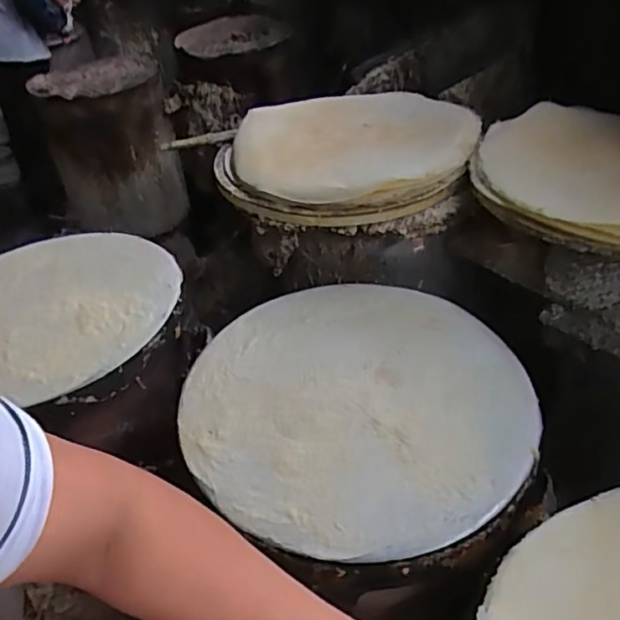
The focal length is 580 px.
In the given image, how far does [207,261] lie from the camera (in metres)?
2.061

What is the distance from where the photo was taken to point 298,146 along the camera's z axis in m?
0.906

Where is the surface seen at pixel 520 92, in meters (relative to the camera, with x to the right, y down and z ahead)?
(0.422, -0.436, 1.158)

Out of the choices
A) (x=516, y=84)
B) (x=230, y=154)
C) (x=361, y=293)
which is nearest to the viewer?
(x=361, y=293)

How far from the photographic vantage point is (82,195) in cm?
176.8

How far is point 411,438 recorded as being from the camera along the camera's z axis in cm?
56.5

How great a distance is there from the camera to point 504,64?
1.106 meters

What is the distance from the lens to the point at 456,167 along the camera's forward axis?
0.791 meters

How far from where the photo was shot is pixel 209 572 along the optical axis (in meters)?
0.354

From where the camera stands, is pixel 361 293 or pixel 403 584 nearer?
pixel 403 584

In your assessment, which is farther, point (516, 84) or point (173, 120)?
point (173, 120)

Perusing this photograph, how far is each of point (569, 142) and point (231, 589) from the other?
0.681 m

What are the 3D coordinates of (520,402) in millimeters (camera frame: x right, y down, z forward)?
(216, 95, 592)

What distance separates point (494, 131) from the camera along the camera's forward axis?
82.4cm

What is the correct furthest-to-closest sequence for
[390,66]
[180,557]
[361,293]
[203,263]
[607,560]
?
[203,263]
[390,66]
[361,293]
[607,560]
[180,557]

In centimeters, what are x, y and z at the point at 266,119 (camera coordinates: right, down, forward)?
(-7.4, -32.2, 97.7)

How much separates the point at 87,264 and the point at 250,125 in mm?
348

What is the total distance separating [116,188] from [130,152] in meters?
0.116

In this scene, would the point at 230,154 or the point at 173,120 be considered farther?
the point at 173,120

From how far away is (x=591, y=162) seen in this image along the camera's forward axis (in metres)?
0.724

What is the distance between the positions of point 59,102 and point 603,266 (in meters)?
1.446

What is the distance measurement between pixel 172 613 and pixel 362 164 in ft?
1.994

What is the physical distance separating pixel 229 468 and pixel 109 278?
403mm
